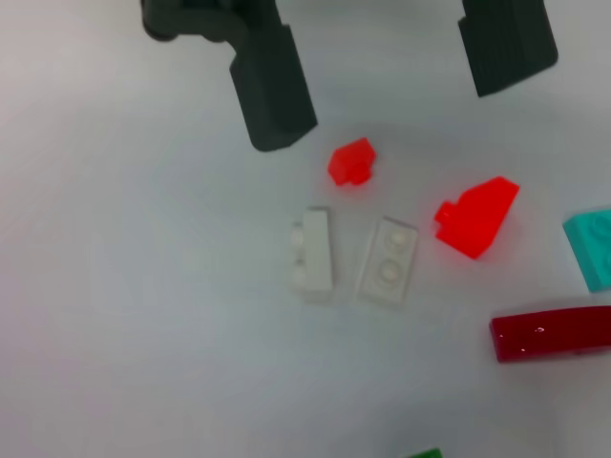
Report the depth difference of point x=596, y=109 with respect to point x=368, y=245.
4.4cm

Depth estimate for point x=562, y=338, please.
21.4cm

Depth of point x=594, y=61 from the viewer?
28.4cm

